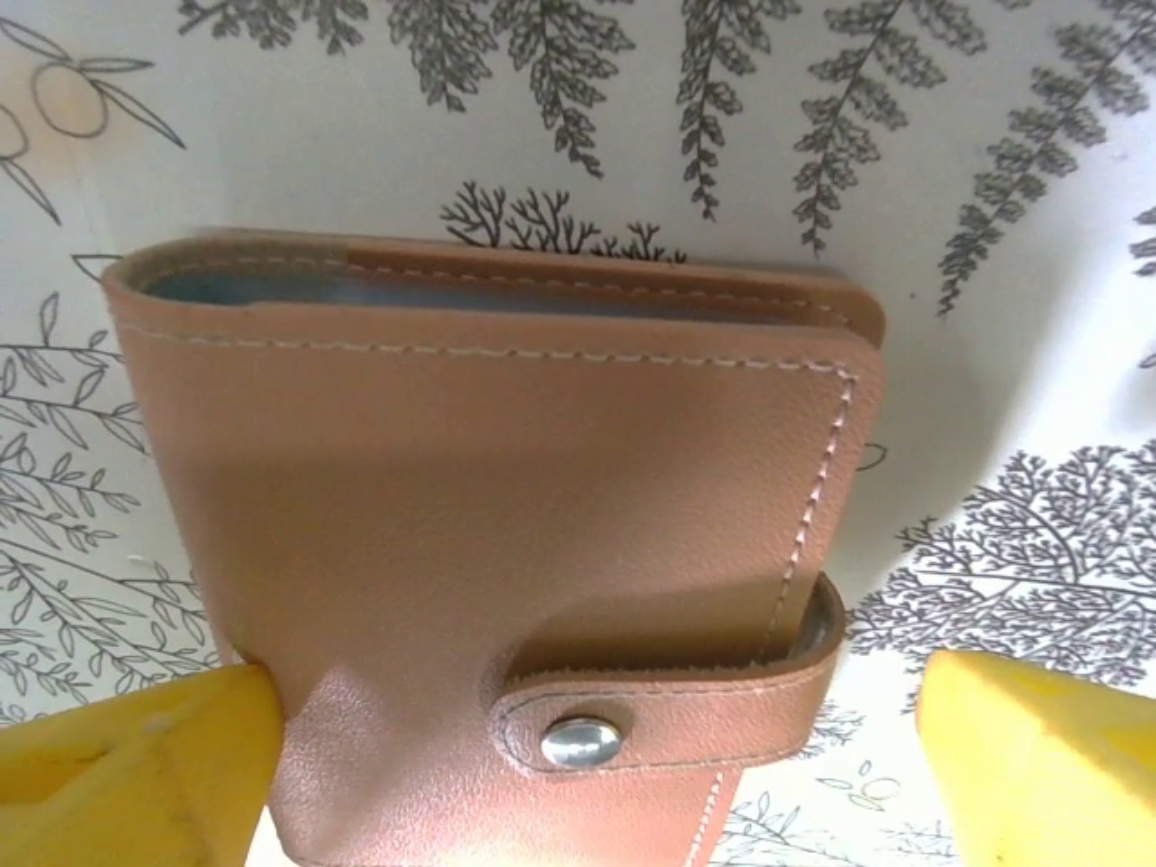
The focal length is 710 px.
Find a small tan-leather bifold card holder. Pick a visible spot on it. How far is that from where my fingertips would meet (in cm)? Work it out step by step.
Where the fingertips would meet: at (597, 692), depth ≈ 9.4 cm
Small tan-leather bifold card holder: at (508, 501), depth ≈ 7.3 cm
Forward = object depth − fingertip depth = 7.3 − 9.4 = -2.1 cm
Right of the fingertips ≈ -1.0 cm
Down from the fingertips ≈ -2.7 cm
Straight-line distance = √(forward² + right² + down²) = √((-2.1)² + (-1.0)² + (-2.7)²) = 3.6 cm
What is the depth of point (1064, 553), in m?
0.102
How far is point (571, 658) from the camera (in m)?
0.085
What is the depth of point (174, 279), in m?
0.073
